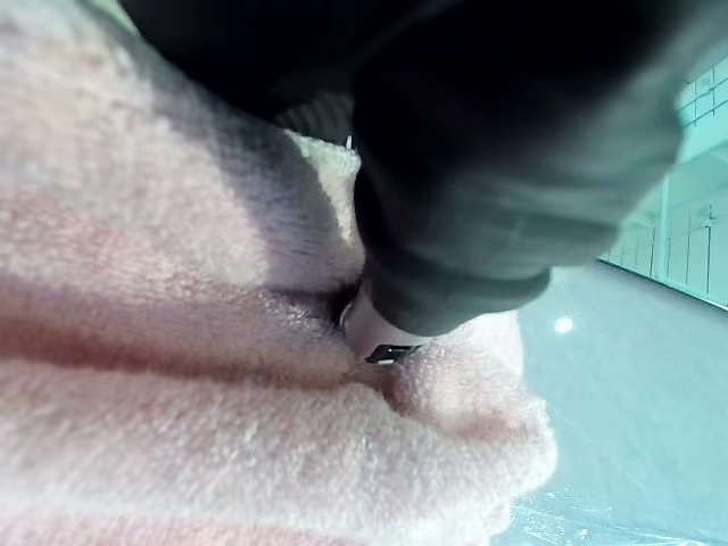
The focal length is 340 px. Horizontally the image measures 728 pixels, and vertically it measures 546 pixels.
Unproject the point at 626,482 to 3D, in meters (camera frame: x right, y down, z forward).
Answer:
(0.171, 0.133, 0.229)

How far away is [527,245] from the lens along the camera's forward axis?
0.248ft

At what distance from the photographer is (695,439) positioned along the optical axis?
0.834 ft

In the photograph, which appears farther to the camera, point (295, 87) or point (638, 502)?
point (638, 502)

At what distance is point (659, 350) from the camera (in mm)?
260

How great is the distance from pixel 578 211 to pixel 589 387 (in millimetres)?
216

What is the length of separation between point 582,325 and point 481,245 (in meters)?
0.212

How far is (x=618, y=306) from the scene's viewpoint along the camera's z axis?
25.6 centimetres

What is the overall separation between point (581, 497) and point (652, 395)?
96mm

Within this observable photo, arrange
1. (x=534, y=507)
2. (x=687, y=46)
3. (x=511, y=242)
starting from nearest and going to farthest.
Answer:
1. (x=687, y=46)
2. (x=511, y=242)
3. (x=534, y=507)

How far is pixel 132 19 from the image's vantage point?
7.3 centimetres

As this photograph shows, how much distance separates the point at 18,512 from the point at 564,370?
0.869 ft

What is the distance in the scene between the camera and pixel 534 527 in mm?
204

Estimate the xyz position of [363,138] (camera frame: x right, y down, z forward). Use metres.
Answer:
(-0.002, -0.032, 0.074)

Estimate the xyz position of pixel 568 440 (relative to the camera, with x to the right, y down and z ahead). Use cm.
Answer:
(12.7, 10.1, 22.3)

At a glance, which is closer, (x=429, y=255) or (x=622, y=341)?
(x=429, y=255)

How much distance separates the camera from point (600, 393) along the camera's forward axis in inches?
9.31

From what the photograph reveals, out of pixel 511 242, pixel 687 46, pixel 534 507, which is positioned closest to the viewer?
pixel 687 46

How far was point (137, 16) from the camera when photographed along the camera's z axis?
65 mm

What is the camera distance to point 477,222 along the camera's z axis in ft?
0.230

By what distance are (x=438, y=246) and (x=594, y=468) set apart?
0.767 feet

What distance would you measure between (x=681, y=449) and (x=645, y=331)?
8.9cm

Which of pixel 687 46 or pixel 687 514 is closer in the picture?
pixel 687 46
